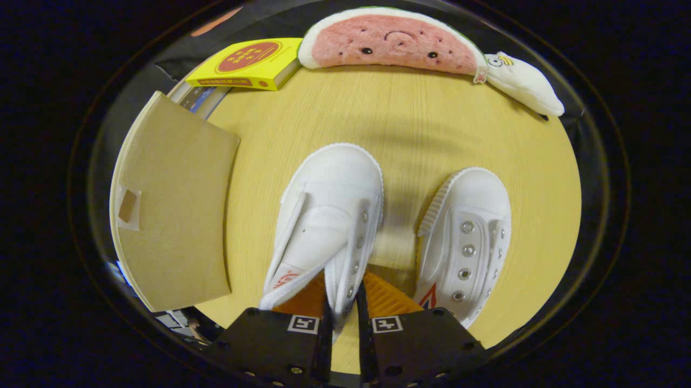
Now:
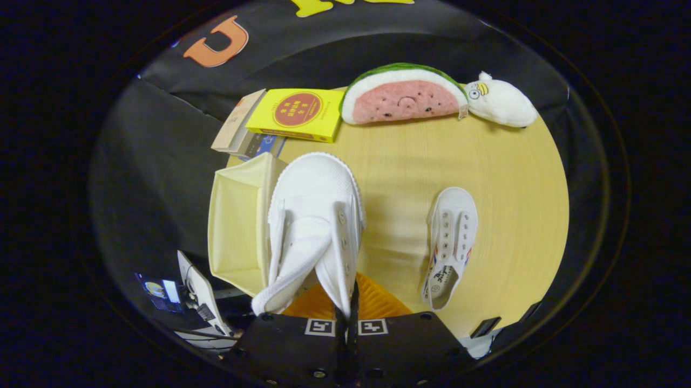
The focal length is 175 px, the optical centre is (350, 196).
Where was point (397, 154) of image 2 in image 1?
[370, 106]
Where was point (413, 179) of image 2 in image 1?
[395, 149]
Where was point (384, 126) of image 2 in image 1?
[358, 72]
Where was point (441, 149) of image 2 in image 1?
[448, 111]
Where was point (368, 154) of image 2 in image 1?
[321, 105]
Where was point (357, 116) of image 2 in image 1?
[318, 51]
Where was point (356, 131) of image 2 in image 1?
[315, 77]
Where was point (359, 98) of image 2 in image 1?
[326, 29]
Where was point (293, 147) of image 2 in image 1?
[230, 102]
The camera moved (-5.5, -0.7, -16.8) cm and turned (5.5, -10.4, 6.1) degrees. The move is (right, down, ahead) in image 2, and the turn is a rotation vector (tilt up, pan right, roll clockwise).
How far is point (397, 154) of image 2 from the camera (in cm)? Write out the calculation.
Same point in image 1: (370, 106)
Lens distortion: too large to triangulate
Depth by eye ≈ 36.0 cm
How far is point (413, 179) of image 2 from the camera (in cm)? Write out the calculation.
Same point in image 1: (395, 149)
Lens distortion: too large to triangulate
Depth by eye ≈ 33.4 cm
